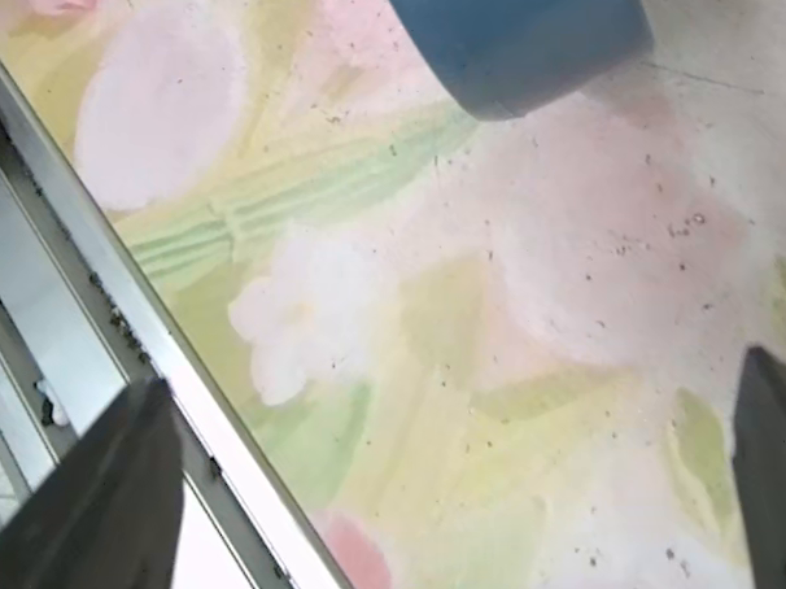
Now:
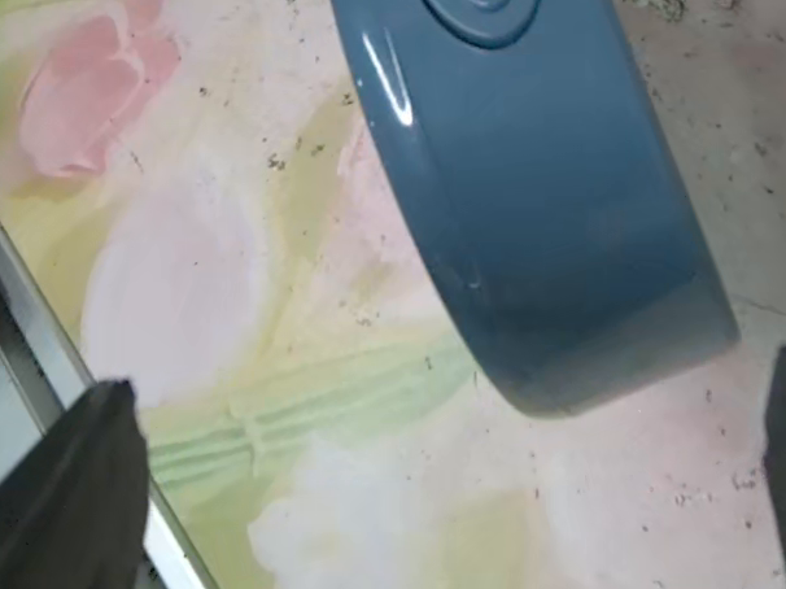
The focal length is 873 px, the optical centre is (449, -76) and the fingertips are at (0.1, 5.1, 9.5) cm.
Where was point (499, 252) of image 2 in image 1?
out of view
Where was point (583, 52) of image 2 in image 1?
out of view
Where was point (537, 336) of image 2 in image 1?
[472, 24]
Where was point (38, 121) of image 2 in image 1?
out of view
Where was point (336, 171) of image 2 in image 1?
out of view
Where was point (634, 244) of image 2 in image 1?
out of view
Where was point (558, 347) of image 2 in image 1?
[492, 38]
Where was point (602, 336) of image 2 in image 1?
[532, 31]
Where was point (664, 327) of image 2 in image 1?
[589, 30]
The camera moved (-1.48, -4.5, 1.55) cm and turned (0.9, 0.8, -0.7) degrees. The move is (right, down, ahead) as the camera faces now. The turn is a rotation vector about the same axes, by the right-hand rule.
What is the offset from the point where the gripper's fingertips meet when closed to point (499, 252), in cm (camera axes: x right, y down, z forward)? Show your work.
Same point in image 1: out of view, so can't triangulate
Estimated depth ~ 12.5 cm
Right of the camera ~ 0.7 cm
Down from the camera ~ 4.4 cm
From the fingertips = (right, down, depth) - fingertips = (0.7, 4.4, 12.5) - (0.1, 5.1, 9.5) = (0.6, -0.7, 3.0) cm
Between the fingers? no
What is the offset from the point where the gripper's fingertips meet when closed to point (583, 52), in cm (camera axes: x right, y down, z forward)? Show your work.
Same point in image 1: out of view, so can't triangulate
Estimated depth ~ 12.1 cm
Right of the camera = (x - centre x) * depth / focal length = (583 - 449) * 12.1 / 873 = 1.9 cm
Down from the camera = (y - centre y) * depth / focal length = (52 - (-76)) * 12.1 / 873 = 1.8 cm
From the fingertips = (right, down, depth) - fingertips = (1.9, 1.8, 12.1) - (0.1, 5.1, 9.5) = (1.8, -3.3, 2.6) cm
Between the fingers? no
